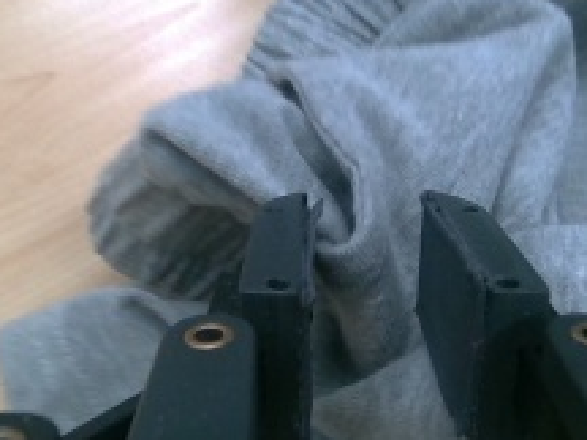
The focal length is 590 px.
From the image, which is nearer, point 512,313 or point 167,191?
point 512,313

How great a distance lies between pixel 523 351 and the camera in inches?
2.91

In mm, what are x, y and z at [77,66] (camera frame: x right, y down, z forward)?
(-86, -61, 236)

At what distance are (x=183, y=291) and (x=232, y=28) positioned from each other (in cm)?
13.7

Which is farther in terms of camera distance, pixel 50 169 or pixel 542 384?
pixel 50 169

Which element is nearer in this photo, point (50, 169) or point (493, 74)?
point (493, 74)

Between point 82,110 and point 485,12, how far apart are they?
0.478 feet

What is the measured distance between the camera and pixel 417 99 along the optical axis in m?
0.114

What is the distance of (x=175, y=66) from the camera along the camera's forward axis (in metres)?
0.237

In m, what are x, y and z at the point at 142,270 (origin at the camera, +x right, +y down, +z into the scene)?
(-0.039, 0.013, 0.154)

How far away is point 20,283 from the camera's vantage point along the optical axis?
176 millimetres

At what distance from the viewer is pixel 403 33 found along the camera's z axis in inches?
6.84

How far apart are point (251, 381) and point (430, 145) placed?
61 mm

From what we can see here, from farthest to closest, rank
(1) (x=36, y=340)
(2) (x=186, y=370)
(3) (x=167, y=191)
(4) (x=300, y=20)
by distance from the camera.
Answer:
(4) (x=300, y=20), (1) (x=36, y=340), (3) (x=167, y=191), (2) (x=186, y=370)

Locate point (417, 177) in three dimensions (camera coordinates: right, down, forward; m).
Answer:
(0.022, -0.008, 0.104)

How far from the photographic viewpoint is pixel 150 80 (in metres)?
0.231

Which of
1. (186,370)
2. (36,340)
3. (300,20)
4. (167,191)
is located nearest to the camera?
(186,370)

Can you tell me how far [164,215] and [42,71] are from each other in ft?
0.471

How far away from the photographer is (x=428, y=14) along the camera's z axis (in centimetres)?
17.1

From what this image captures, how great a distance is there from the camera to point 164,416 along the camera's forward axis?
59 millimetres

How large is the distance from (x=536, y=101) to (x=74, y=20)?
205mm

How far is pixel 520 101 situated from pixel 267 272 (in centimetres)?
6.9

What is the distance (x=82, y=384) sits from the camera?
146 mm
